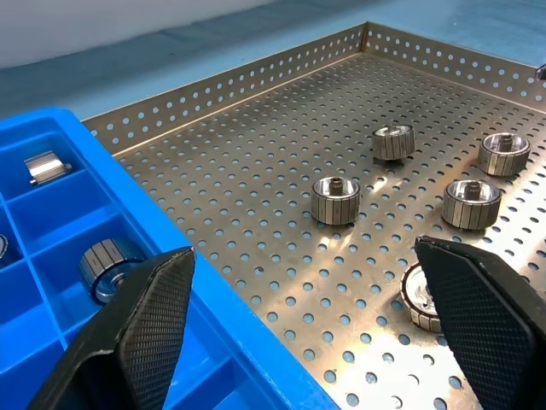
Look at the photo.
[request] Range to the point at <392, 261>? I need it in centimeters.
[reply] 24.4
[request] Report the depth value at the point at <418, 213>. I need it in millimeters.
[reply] 278
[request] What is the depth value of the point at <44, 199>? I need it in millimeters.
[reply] 211
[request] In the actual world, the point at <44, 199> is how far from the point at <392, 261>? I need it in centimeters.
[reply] 23.8
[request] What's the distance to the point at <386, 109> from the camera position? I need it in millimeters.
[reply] 395
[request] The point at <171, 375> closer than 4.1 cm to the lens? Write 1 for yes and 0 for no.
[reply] 0
